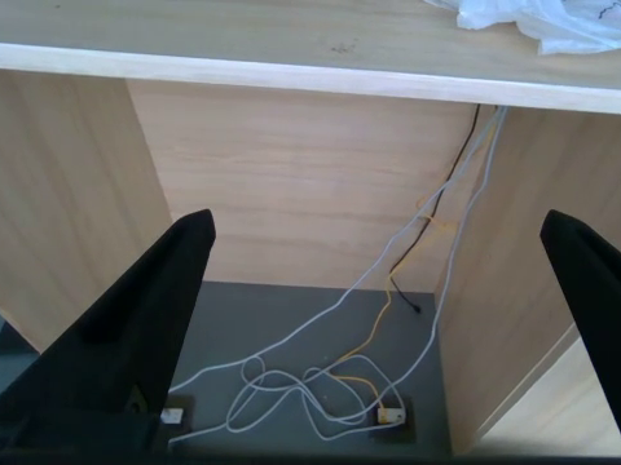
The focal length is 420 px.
Who's farther from the camera here, the spot at pixel (519, 65) or the spot at pixel (322, 270)? Return JSON.
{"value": "spot at pixel (322, 270)"}
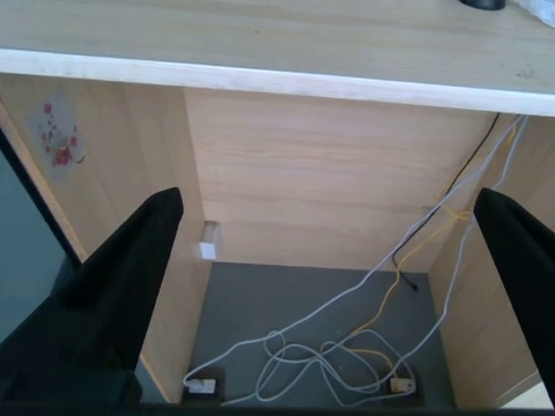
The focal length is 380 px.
Who's farther from the camera here, the spot at pixel (435, 19) or the spot at pixel (340, 216)? Return JSON.
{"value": "spot at pixel (340, 216)"}
